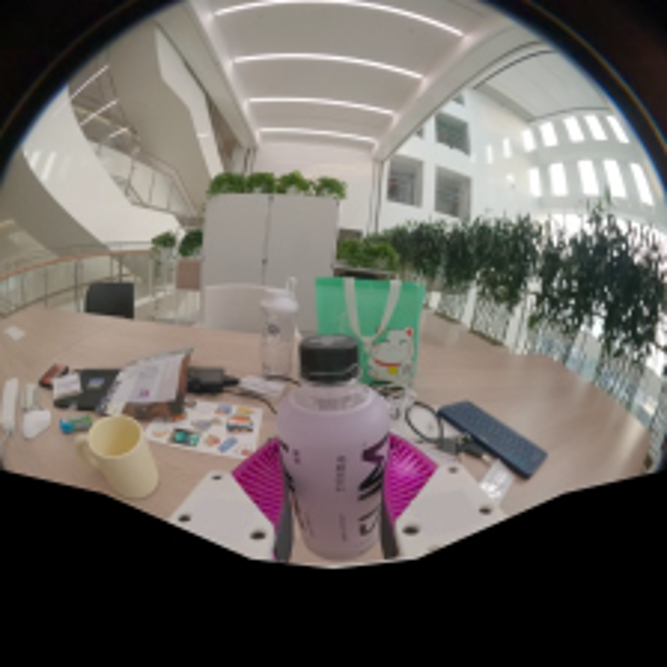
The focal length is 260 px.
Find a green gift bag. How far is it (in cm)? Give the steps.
Pixel: (379, 308)
Endpoints: (317, 330), (418, 335)
Apparent size = √((418 - 317)² + (335 - 330)²) = 101 px
Real size ≈ 24.7 cm
Distance from the camera = focal length × real size / apparent size = 260 × 24.7 / 101 = 63.6 cm
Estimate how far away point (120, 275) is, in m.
2.997
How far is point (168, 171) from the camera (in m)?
3.315
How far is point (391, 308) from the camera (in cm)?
58.7
